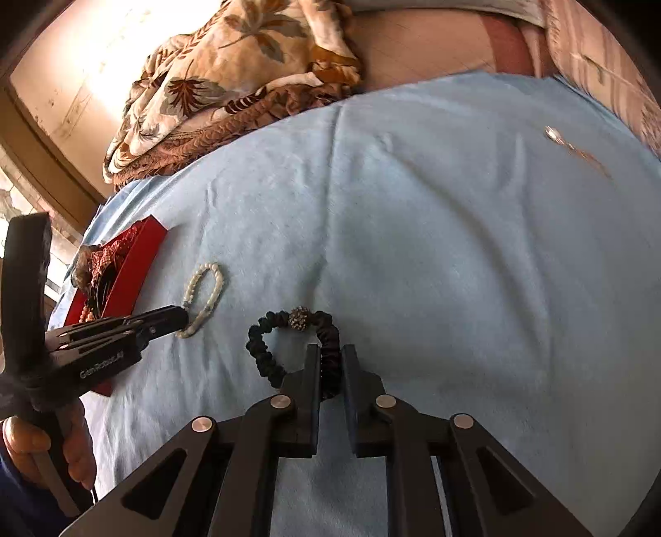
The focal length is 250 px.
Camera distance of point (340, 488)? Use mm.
90 millimetres
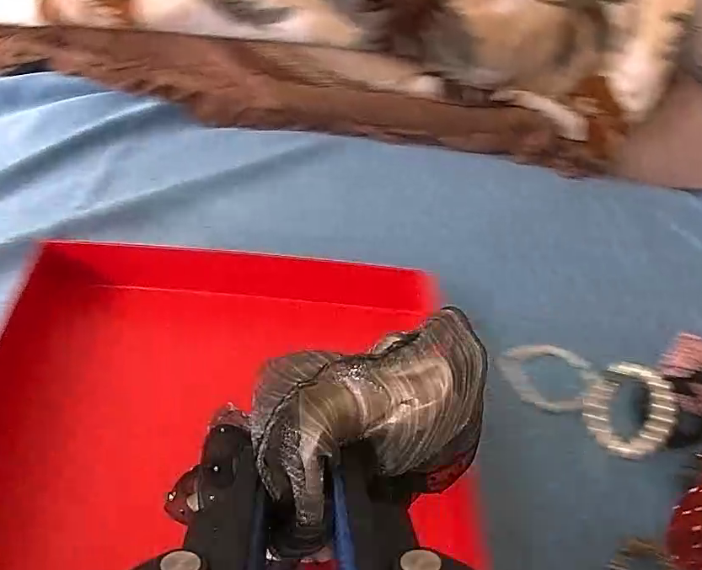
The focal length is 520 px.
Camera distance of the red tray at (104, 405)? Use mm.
236 millimetres
